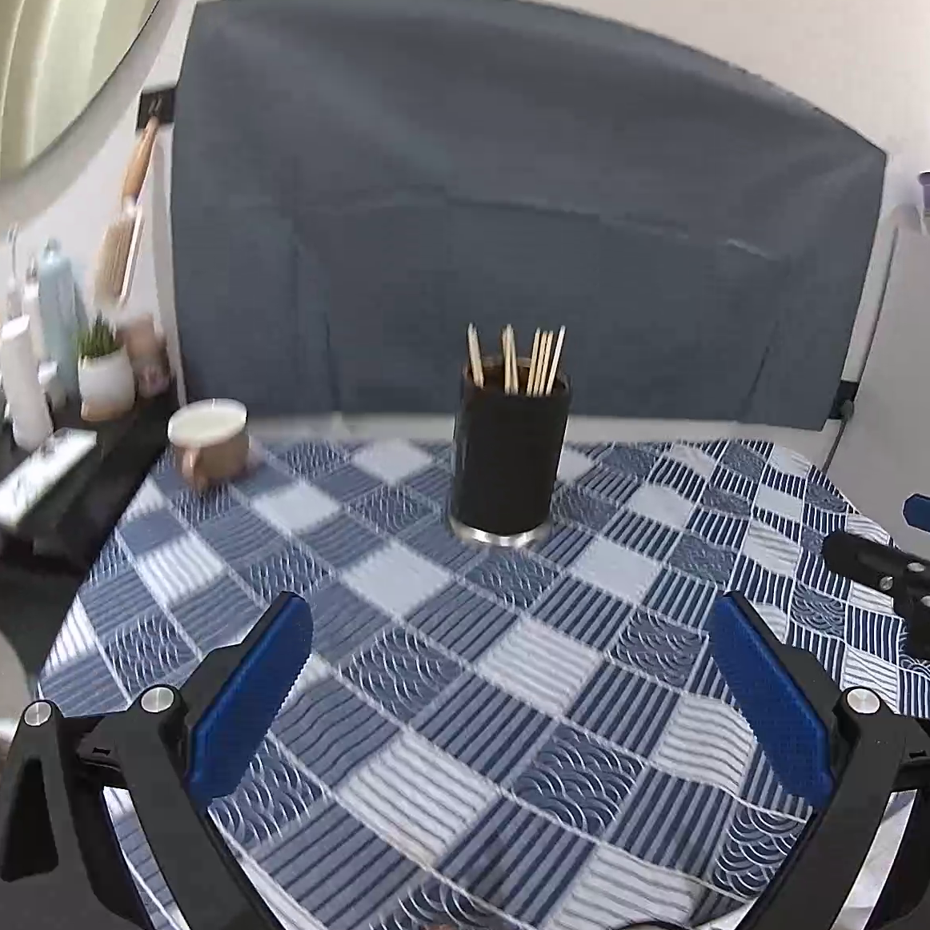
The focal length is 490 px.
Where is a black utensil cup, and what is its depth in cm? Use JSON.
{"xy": [507, 440], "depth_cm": 43.3}
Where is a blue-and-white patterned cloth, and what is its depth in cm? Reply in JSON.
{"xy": [507, 747], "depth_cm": 29.4}
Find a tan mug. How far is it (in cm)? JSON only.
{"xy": [210, 433], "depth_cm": 47.5}
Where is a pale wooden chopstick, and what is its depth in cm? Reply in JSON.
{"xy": [471, 335], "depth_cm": 47.4}
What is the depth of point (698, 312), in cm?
71.0
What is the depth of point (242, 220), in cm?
51.2
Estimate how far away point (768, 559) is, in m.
0.512
